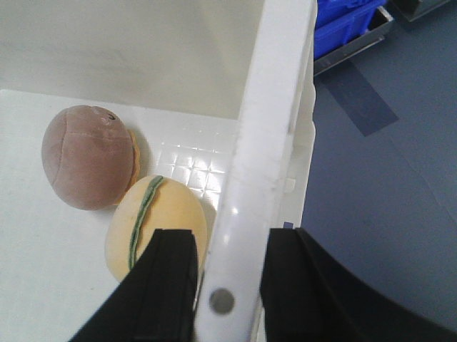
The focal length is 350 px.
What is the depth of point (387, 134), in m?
1.180
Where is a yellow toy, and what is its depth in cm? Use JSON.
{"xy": [153, 217], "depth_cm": 26.8}
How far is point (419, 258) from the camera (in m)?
1.091
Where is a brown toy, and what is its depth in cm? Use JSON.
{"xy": [86, 157], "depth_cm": 29.1}
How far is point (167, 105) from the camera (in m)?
0.347
